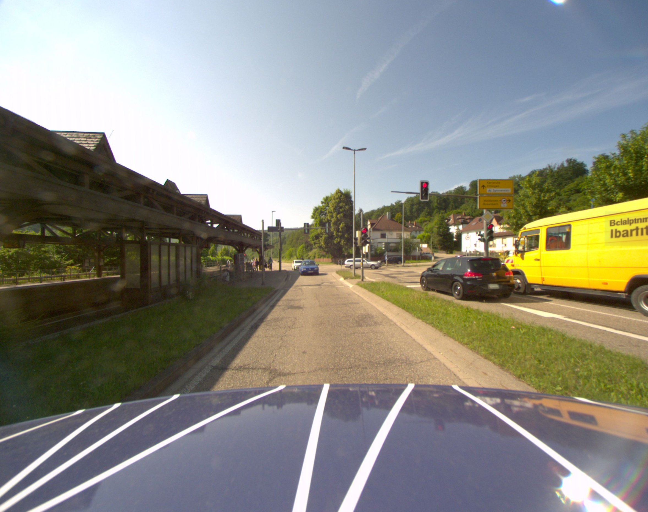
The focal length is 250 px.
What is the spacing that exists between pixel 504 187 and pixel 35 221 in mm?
21506

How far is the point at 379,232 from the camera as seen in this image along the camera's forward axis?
61.7 metres

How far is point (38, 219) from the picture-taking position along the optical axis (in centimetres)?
641

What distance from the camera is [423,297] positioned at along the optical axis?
332 inches

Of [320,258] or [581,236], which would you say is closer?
[581,236]

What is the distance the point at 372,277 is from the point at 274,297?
33.4ft

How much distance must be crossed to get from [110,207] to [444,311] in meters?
8.92

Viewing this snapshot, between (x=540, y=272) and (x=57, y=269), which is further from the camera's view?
(x=57, y=269)

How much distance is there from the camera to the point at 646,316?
18.1ft

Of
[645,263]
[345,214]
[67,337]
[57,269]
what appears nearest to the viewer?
[645,263]

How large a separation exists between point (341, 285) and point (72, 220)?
37.9 ft

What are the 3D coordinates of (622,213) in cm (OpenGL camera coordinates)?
(739, 104, -609)

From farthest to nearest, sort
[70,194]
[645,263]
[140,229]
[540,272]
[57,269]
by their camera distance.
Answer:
[57,269] > [140,229] > [540,272] > [645,263] > [70,194]

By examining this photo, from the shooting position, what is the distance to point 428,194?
1624 centimetres

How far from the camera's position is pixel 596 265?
6556 mm

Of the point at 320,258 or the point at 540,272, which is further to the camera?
the point at 320,258

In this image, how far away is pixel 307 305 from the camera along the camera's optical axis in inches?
351

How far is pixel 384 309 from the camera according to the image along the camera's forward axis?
7.41 metres

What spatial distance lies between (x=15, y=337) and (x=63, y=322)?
650cm

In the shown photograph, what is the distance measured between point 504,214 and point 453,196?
14.8m

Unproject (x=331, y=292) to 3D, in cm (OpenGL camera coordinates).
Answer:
(40, -179, -1219)

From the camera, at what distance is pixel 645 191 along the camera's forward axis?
13.0 m

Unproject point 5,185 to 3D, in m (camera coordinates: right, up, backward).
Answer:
(-5.12, 1.13, -4.10)
